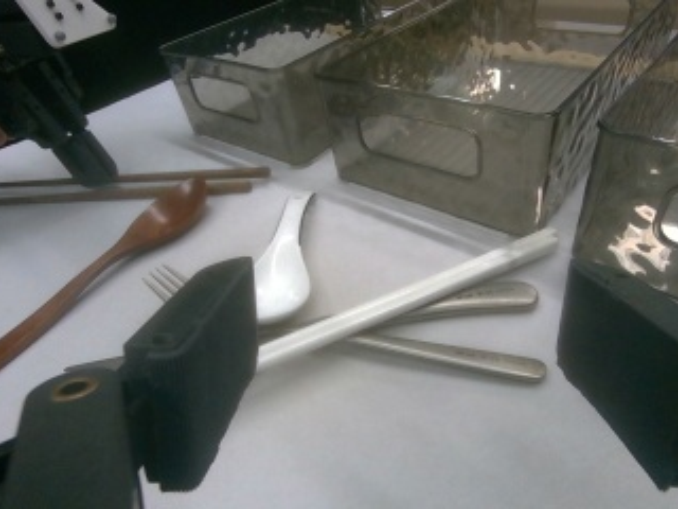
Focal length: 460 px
viewer distance to the brown wooden spoon seen at 77,287: 0.28 m
measured depth of the metal fork seen at 448,359: 0.20 m
the white ceramic spoon seen at 282,264 distance from viewpoint: 0.26 m
the surface at 422,71/the surface at 187,391 farther from lens: The surface at 422,71
sensor-to-surface at 539,73 distance: 0.42 m
the surface at 388,172 depth value: 0.30 m
